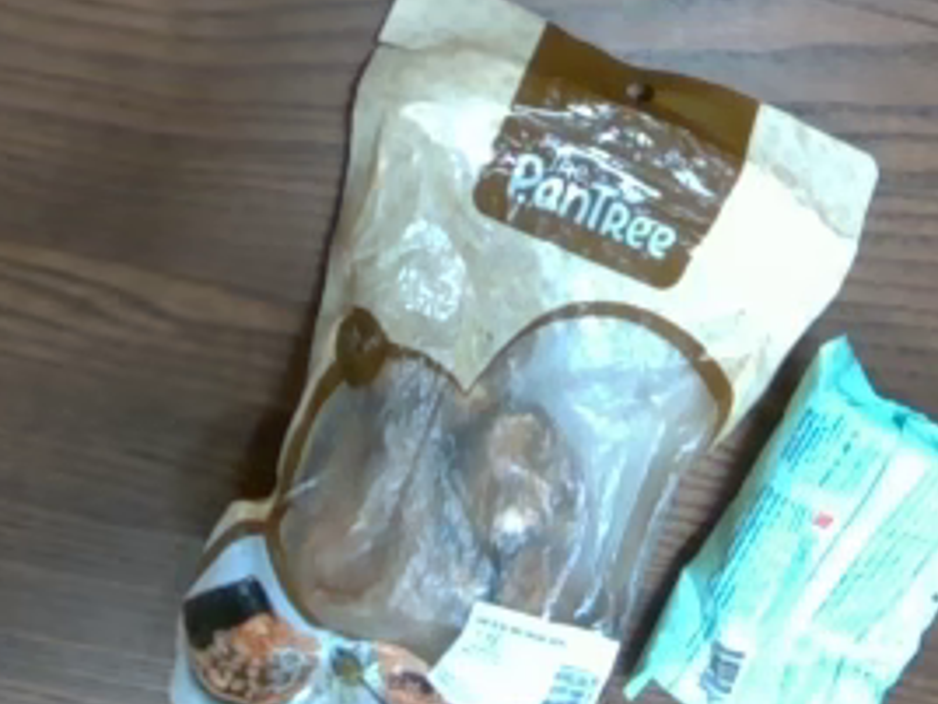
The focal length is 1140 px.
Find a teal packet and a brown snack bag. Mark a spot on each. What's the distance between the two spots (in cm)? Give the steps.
Teal packet: pixel (855, 534), depth ≈ 33.9 cm
Brown snack bag: pixel (600, 218), depth ≈ 33.7 cm
Difference across the image ≈ 12.1 cm
Depth difference = 33.9 - 33.7 = 0.2 cm
Straight-line distance = sqrt(difference across the image^2 + depth difference^2) = sqrt(12.1^2 + 0.2^2) = 12.1 cm
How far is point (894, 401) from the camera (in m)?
0.336
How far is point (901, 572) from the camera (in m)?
0.341
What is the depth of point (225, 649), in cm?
32.2
